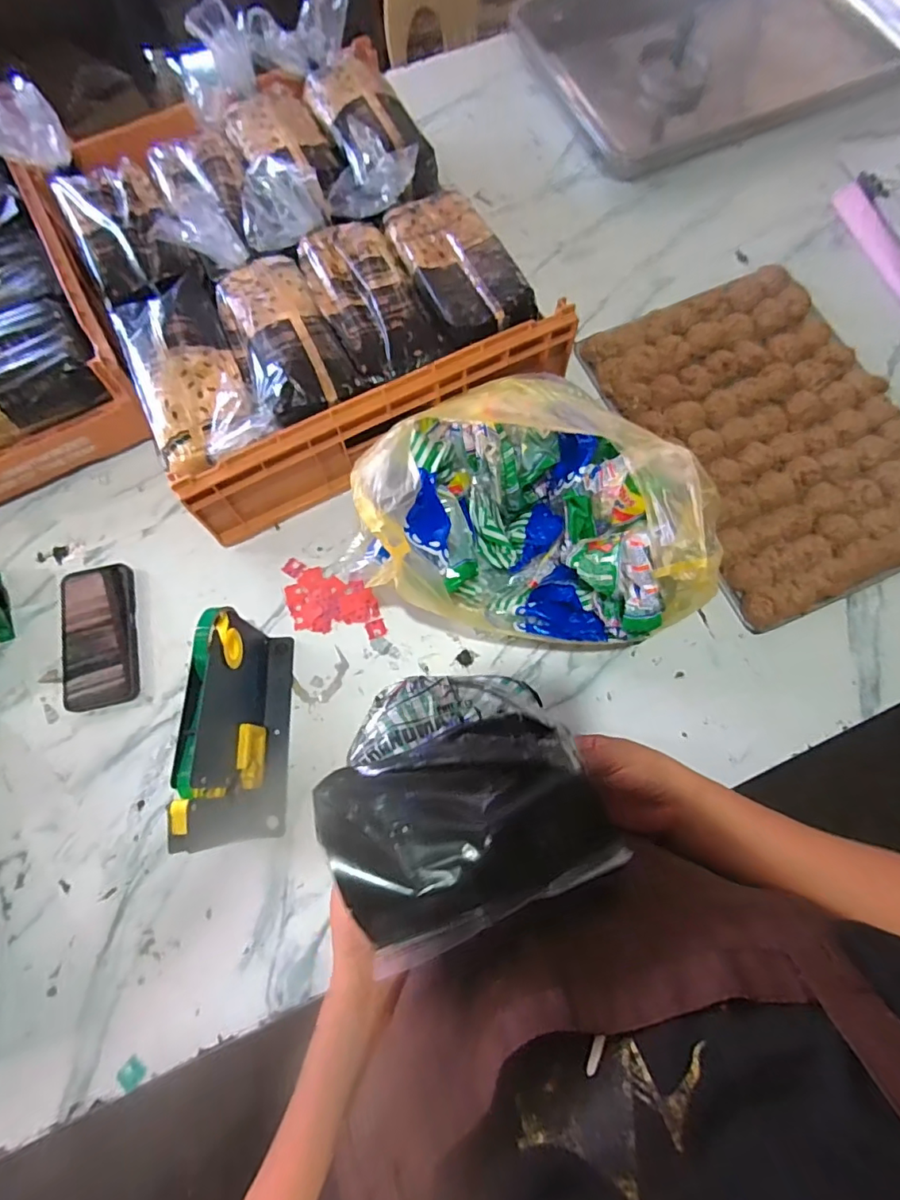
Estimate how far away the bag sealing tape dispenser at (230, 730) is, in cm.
52.1
